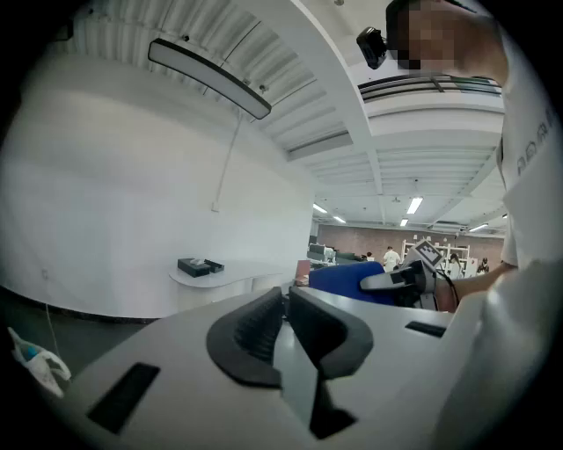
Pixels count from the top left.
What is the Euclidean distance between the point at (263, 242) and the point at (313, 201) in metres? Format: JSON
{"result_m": 1.51}
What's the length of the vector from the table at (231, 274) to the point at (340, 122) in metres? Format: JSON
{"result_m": 2.05}
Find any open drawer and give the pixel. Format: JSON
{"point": null}
